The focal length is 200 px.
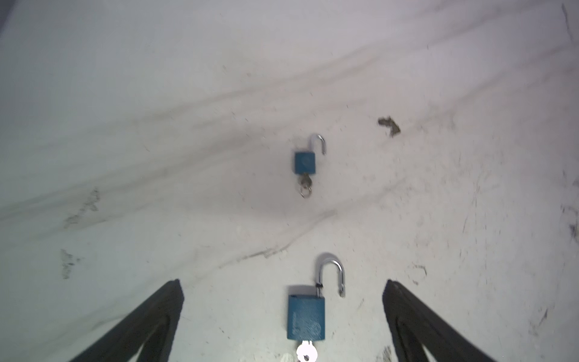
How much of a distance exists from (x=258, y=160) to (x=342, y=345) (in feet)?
0.67

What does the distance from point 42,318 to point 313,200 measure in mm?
293

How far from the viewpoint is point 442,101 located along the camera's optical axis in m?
0.28

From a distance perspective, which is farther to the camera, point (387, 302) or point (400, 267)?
point (400, 267)

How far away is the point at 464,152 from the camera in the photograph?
267mm

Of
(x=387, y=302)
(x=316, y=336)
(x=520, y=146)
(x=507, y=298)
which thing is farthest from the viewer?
(x=520, y=146)

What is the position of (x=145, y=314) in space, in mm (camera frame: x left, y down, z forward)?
(50, 46, 73)

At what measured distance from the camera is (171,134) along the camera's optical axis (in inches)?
9.85

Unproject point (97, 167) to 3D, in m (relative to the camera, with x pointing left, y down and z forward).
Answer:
(0.217, -0.011, 0.236)

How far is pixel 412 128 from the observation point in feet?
0.89

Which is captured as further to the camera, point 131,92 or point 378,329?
point 131,92

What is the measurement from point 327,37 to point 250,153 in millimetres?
202

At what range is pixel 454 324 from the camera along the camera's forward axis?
216mm

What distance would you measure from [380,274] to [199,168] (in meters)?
0.24

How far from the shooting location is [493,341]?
215 mm

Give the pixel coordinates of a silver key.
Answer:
[306,353]

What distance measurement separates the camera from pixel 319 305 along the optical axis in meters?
0.20

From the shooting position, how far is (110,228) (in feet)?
0.72

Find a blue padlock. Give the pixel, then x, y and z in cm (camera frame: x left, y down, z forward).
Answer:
(306,316), at (-2.2, 12.7, 20.0)
